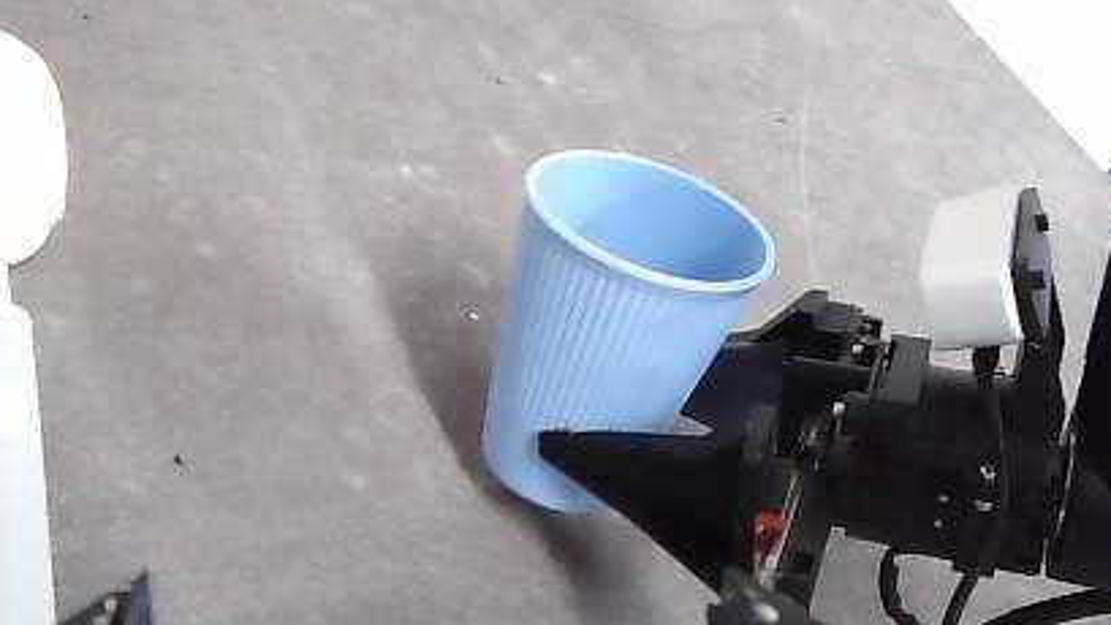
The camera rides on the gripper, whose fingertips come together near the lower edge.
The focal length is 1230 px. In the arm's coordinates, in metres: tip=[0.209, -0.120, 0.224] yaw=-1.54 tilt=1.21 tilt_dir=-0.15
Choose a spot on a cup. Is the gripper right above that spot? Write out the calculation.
Cup: pixel (617, 327)
Spot straight below the gripper: below the picture
Gap right in the picture ≈ 0.112 m
Gap up in the picture ≈ 0.209 m
Picture right, in the arm's axes = (cos(yaw), sin(yaw)) = (cos(-1.54), sin(-1.54)) = (0.031, -1.000)
Picture up, in the arm's axes = (-sin(yaw), cos(yaw)) = (1.000, 0.031)
Move = gap right × picture right + gap up × picture up = 0.112 × (0.031, -1.000) + 0.209 × (1.000, 0.031) = (0.212, -0.106) m
Goal = tip + move = (0.209, -0.120) + (0.212, -0.106) = (0.421, -0.226) m
Length of the move = √(0.212² + (-0.106)²) = 0.237 m
Lined up (within 0.02 m)? 0.237 ≥ 0.02, so no
